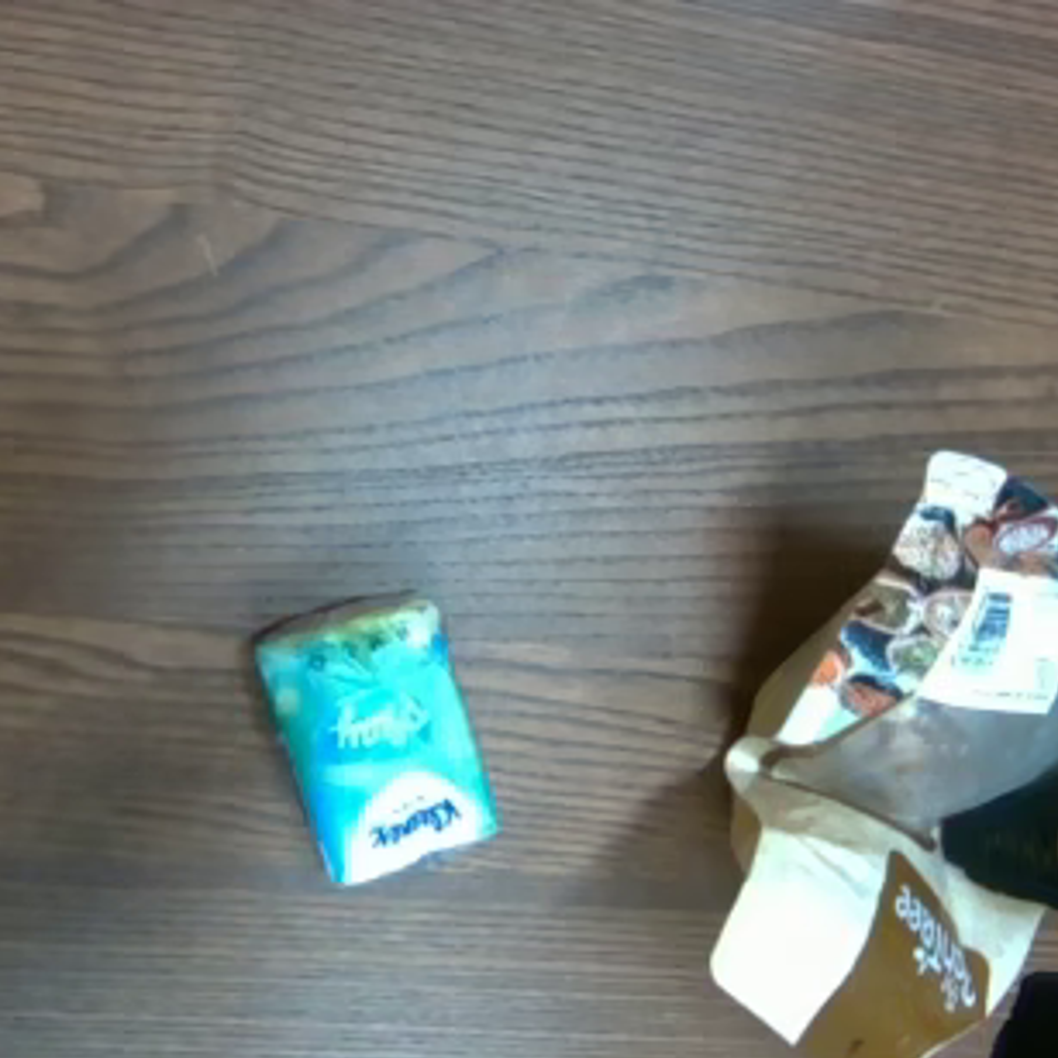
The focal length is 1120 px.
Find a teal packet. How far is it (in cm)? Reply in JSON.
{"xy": [360, 677], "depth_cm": 31.0}
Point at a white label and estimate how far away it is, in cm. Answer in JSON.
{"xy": [1001, 659], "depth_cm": 32.8}
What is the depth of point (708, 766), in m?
0.363
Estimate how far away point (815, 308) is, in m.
0.354
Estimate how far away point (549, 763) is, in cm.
35.4
